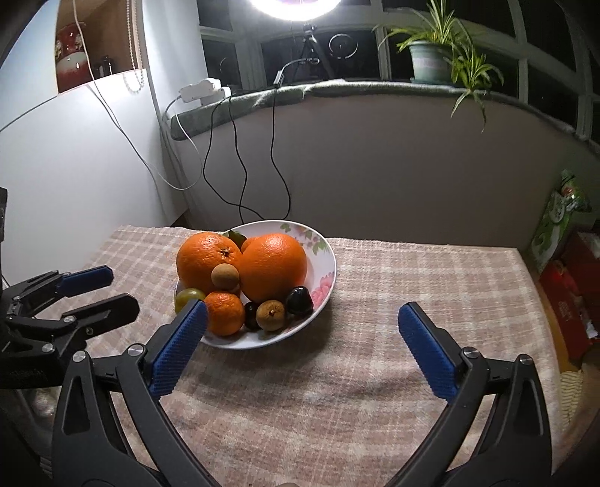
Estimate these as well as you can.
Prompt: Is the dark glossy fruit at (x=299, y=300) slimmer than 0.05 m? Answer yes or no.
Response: yes

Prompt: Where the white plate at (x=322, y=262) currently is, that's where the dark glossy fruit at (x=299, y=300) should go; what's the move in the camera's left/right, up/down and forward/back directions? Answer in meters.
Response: right 0.023, up 0.026, forward 0.055

